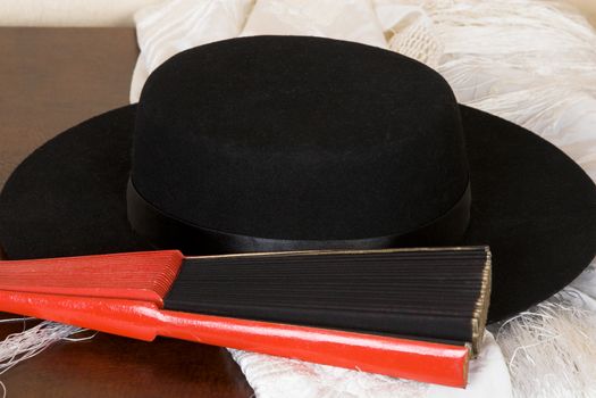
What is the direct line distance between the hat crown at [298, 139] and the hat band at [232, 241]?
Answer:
They're about 6.5 centimetres apart.
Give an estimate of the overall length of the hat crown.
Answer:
My estimate is 17.3 centimetres.
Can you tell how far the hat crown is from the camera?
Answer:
Depth: 77.0 centimetres.
